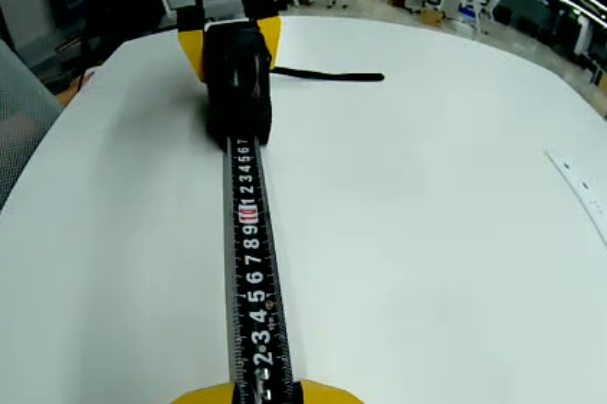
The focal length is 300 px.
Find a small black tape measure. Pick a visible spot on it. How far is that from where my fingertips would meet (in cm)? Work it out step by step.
Where the fingertips would meet: at (278, 373), depth ≈ 12.5 cm
Small black tape measure: at (262, 374), depth ≈ 11.9 cm
Forward = object depth - fingertip depth = 11.9 - 12.5 = -0.6 cm
Right of the fingertips ≈ -0.7 cm
Down from the fingertips ≈ -0.3 cm
Total distance = √(forward² + right² + down²) = √((-0.6)² + (-0.7)² + (-0.3)²) = 1.0 cm
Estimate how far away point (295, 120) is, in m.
0.250
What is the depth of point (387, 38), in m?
0.418
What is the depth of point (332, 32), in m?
0.420
